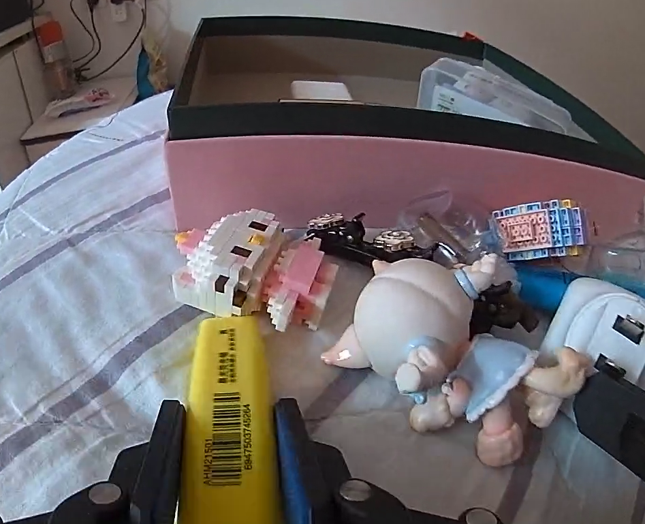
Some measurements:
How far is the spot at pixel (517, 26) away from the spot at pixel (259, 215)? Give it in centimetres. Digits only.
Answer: 160.7
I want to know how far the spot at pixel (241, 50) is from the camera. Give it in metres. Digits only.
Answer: 0.335
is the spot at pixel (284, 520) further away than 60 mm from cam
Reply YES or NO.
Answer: YES.
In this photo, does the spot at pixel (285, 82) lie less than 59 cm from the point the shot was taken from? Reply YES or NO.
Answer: YES.
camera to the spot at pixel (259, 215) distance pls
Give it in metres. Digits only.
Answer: 0.154
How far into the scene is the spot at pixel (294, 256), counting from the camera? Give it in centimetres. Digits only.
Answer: 14.5
